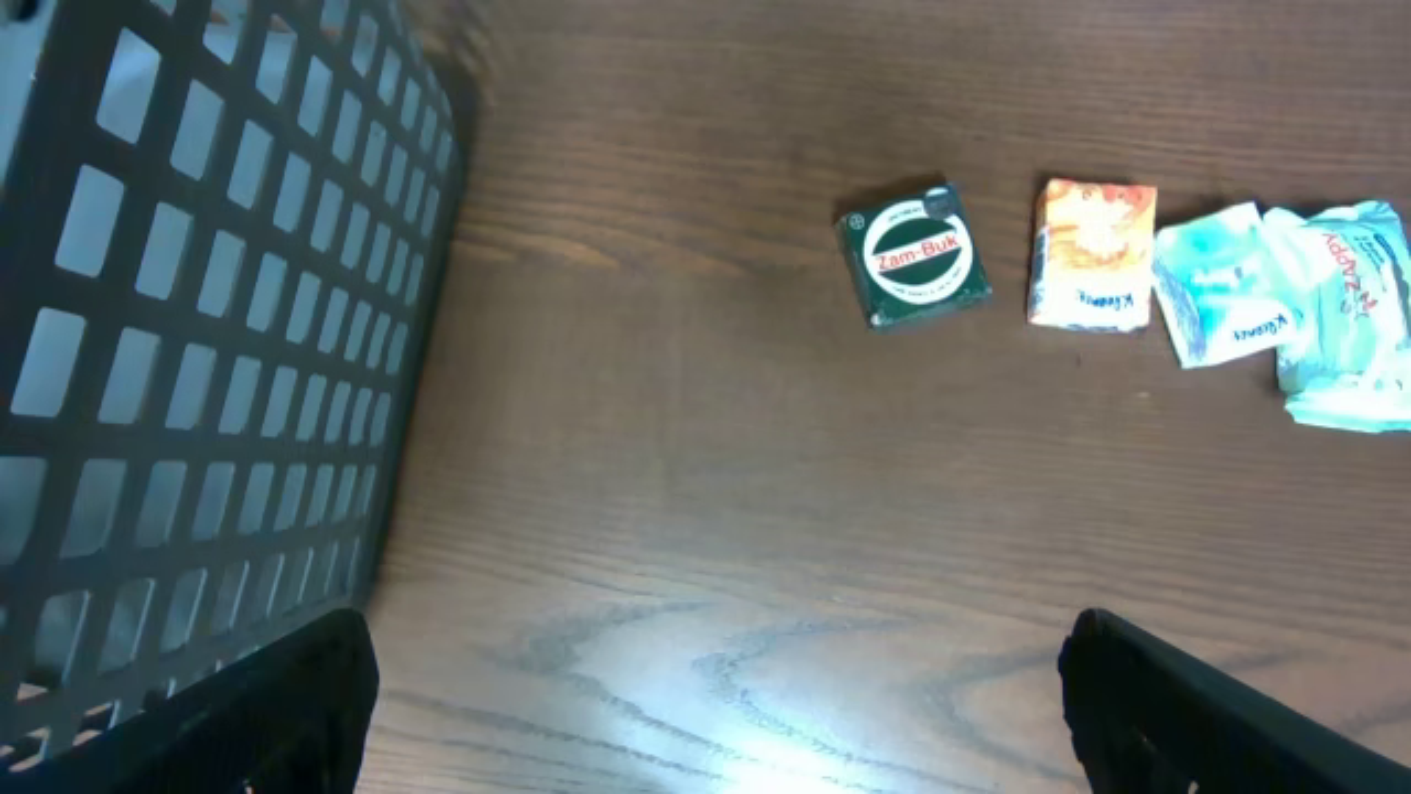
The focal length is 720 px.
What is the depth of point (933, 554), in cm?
37.7
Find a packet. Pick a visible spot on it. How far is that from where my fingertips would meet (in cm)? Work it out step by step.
Where the fingertips would meet: pixel (703, 652), depth: about 9.5 cm
Packet: pixel (1226, 296), depth: about 35.0 cm
Ahead = object depth - fingertip depth = 35.0 - 9.5 = 25.5 cm
Right of the fingertips: about 25.6 cm
Down from the fingertips: about -8.4 cm
Straight-line distance = sqrt(ahead^2 + right^2 + down^2) = sqrt(25.5^2 + 25.6^2 + (-8.4)^2) = 37.1 cm
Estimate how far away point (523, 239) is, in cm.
41.3
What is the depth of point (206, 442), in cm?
22.4
